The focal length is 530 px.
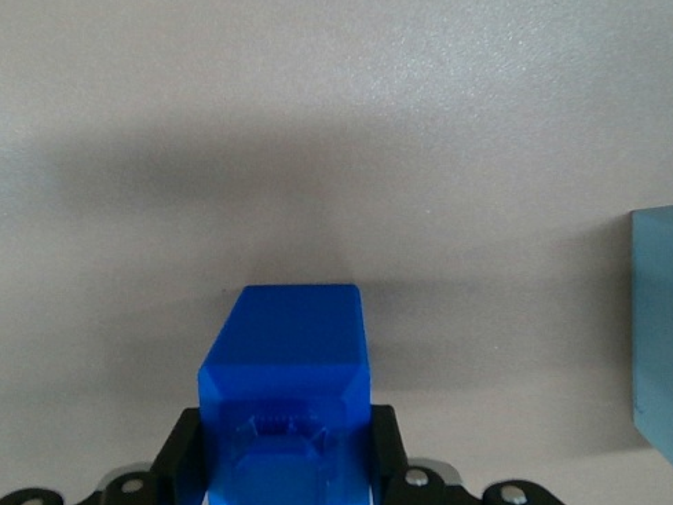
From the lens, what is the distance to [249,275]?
20.3cm

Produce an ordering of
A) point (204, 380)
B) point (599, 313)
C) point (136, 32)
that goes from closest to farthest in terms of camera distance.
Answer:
1. point (204, 380)
2. point (136, 32)
3. point (599, 313)

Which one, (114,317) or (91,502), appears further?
(114,317)

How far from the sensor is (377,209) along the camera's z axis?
7.74 inches

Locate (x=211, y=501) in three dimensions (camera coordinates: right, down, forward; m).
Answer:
(-0.033, 0.066, 0.141)

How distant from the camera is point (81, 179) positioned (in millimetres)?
194

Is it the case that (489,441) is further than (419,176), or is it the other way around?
(489,441)

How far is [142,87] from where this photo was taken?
18.5cm

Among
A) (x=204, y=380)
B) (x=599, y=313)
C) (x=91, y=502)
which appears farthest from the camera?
(x=599, y=313)

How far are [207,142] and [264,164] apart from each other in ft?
0.073

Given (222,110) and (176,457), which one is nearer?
(176,457)

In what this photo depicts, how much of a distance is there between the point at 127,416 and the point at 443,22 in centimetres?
19.5

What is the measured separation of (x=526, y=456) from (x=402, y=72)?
6.38 inches

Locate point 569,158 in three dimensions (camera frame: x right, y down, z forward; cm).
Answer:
(8.4, -3.4, 19.2)

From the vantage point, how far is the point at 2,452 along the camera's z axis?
0.223 m

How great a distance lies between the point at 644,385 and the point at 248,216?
0.536ft

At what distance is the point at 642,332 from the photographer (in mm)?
200

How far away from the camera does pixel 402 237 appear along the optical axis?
0.653ft

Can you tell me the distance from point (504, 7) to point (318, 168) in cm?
8.4

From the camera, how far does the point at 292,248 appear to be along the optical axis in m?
0.200

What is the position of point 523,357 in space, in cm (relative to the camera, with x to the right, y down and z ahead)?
(7.4, 4.1, 21.1)

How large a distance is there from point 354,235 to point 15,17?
14.2 cm

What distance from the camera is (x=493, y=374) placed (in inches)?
8.39
